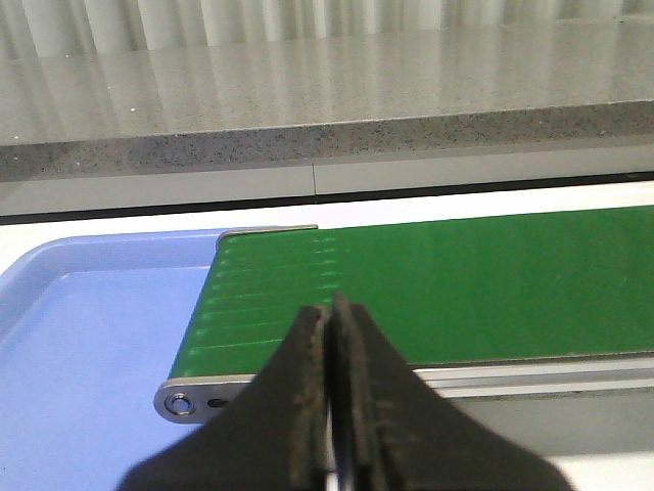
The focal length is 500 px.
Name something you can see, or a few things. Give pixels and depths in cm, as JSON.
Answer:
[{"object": "blue tray", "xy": [83, 349], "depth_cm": 38.4}]

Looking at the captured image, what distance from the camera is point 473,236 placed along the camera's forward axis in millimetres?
358

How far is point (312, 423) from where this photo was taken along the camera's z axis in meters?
0.071

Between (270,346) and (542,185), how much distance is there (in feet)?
1.371

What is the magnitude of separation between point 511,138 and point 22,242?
535 millimetres

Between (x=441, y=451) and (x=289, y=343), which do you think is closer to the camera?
(x=441, y=451)

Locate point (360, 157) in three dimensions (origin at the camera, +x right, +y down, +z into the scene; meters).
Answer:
(0.036, -0.073, 0.554)

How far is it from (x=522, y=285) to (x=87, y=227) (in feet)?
1.534

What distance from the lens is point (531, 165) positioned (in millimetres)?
567

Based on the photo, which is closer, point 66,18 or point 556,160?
point 556,160

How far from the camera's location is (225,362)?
268 mm

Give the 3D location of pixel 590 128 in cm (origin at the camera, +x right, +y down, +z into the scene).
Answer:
(27.5, -9.9, 52.9)

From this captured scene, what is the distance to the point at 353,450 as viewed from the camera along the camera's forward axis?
0.251 ft

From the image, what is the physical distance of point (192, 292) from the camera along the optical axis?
43.7 cm

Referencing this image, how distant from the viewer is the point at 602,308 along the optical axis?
280 mm

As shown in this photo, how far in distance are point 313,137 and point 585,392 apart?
366mm

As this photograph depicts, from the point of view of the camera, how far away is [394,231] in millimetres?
375

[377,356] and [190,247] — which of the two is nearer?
[377,356]
